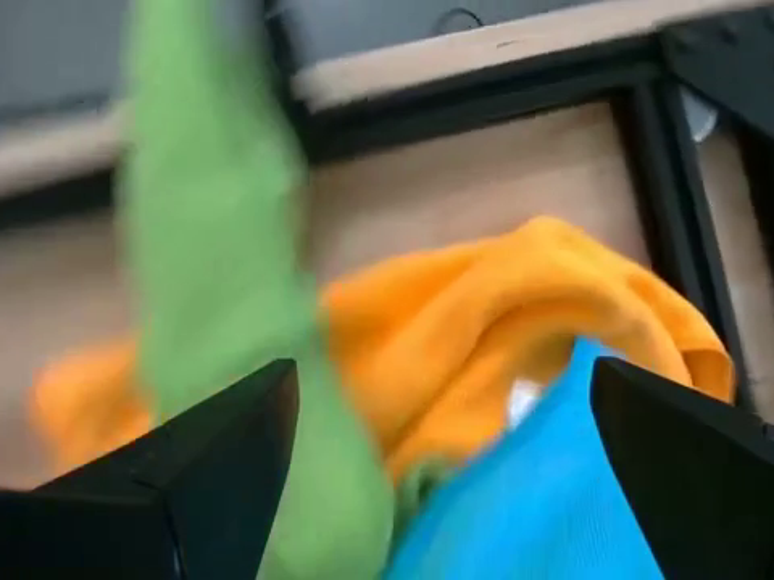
Report the distance the green cloth at (x=226, y=300) lies ahead of the fingertips along the gripper's heading. Report lengths in m.
It's 0.071 m.
Would you say the green cloth at (x=226, y=300) is left or right of the gripper?
left
How far would the fingers have to move in a straight line to touch the orange towel at (x=455, y=321) in m?
0.105 m from the fingertips.
